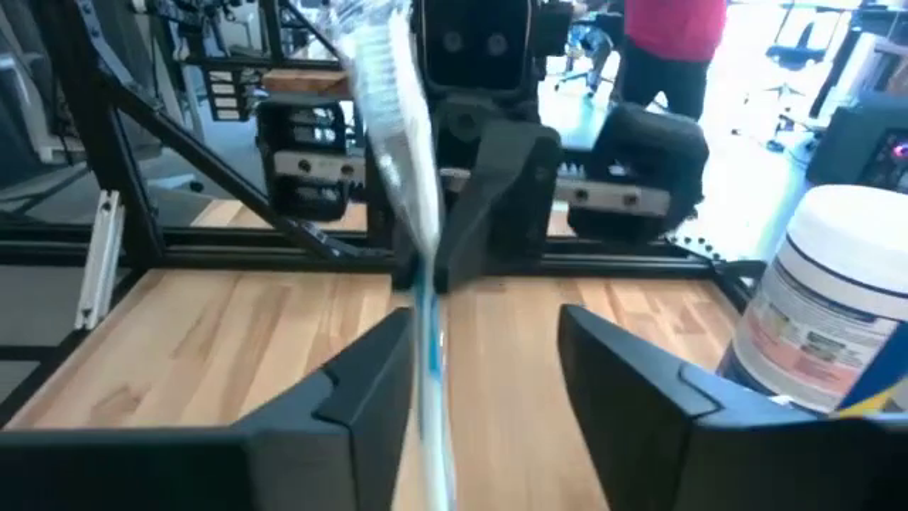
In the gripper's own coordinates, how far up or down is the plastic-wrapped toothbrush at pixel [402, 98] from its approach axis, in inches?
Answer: Move 2.0 in up.
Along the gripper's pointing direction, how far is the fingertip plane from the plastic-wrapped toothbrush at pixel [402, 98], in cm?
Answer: Estimated 3.1 cm.
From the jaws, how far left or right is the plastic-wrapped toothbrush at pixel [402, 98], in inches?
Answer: It's 0.9 in left.
